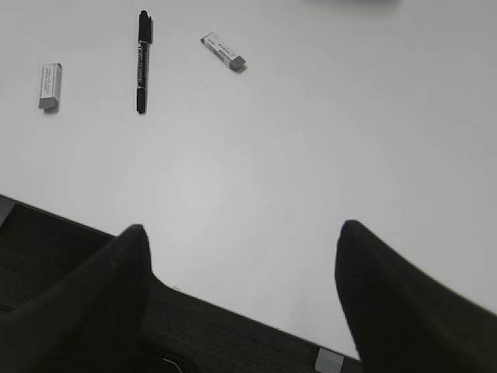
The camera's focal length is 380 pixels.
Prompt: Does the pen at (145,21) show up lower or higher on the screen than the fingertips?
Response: Higher

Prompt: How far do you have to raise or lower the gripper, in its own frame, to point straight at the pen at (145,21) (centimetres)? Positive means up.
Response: 4.8

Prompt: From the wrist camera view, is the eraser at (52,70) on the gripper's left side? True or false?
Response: True

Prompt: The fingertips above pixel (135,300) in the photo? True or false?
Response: True

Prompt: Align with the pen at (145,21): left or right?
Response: left

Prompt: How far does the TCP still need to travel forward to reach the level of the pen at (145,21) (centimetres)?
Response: 37.7

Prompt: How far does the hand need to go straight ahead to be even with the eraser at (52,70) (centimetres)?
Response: 32.3

